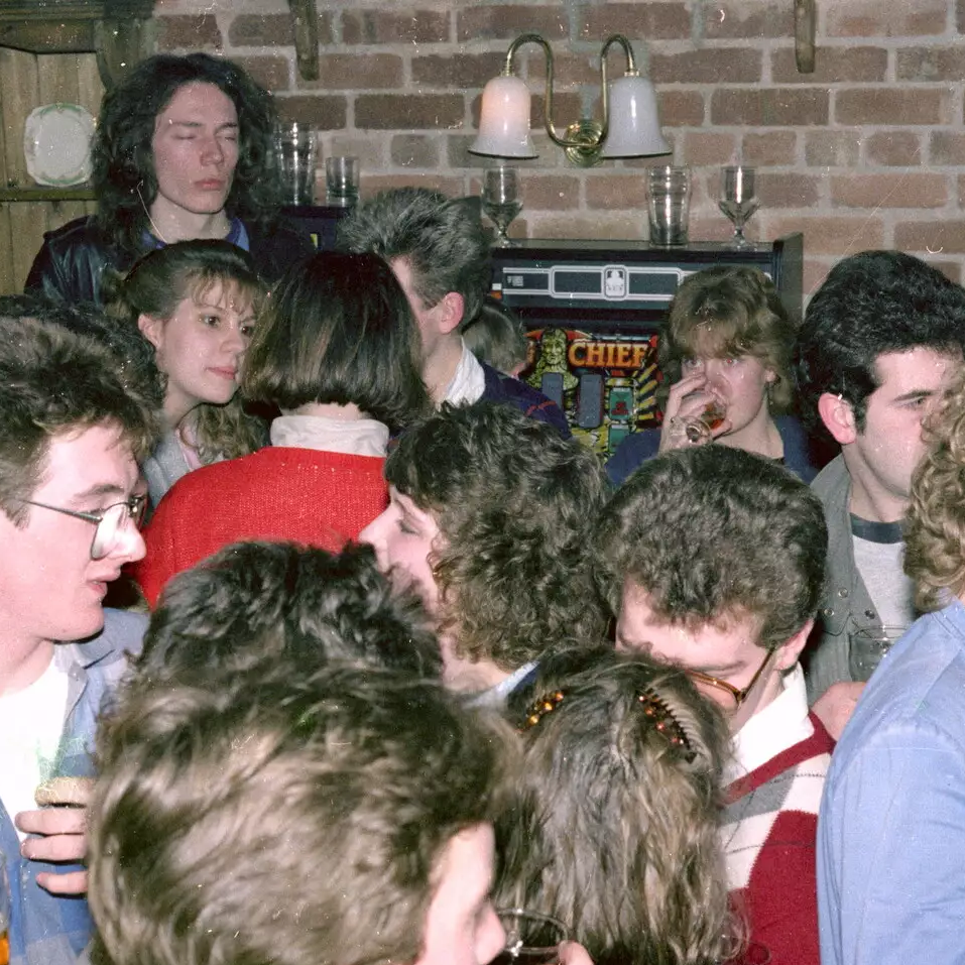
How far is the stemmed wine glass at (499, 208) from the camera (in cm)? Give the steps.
Edges: (496, 165), (505, 242)
Physical size ≈ 24.2 cm
Size in pixels = √((505 - 496)² + (242 - 165)²) = 78 px
Focal length ≈ 1570 px
Depth = focal length · physical size / size in pixels = 1570 · 24.2 / 78 = 487.1 cm
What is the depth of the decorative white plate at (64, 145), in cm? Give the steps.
Edges: (59, 103), (59, 187)
Physical size ≈ 29.7 cm
Size in pixels = 187 - 103 = 84 px
Depth = focal length · physical size / size in pixels = 1570 · 29.7 / 84 = 555.1 cm
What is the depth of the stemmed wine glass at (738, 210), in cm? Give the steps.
Edges: (745, 165), (735, 244)
Physical size ≈ 24.6 cm
Size in pixels = √((745 - 735)² + (244 - 165)²) = 80 px
Depth = focal length · physical size / size in pixels = 1570 · 24.6 / 80 = 482.8 cm
